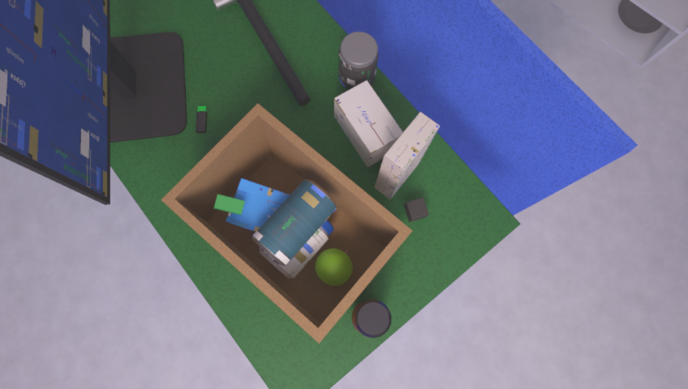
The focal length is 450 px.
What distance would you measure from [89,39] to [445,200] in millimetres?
636

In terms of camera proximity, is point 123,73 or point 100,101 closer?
point 100,101

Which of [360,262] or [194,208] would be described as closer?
[194,208]

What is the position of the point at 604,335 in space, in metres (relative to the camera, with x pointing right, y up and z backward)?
(0.851, -0.459, -1.470)

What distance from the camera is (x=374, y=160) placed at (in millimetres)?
818

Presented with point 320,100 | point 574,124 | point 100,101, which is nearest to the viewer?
point 100,101

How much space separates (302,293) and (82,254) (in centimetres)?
108.3

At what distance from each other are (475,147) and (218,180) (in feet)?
2.161

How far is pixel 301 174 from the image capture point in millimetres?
812

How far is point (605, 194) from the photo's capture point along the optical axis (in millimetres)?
1592

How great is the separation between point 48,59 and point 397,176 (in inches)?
19.27

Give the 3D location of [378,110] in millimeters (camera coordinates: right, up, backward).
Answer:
(60, 146, -784)

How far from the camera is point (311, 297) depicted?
775 millimetres

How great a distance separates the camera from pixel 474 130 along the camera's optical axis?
1.064m

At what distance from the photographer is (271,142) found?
771 millimetres

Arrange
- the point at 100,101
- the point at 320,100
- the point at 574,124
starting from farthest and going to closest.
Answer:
the point at 320,100 > the point at 574,124 > the point at 100,101

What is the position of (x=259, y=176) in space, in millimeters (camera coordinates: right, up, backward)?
(-156, 34, -828)

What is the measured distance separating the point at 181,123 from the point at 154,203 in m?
0.157

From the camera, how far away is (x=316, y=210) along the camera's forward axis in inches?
25.66

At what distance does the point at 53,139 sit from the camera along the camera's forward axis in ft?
1.796

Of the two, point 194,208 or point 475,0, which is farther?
point 475,0

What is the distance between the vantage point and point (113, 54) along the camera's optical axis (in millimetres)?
778

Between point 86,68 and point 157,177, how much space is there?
23.3 cm
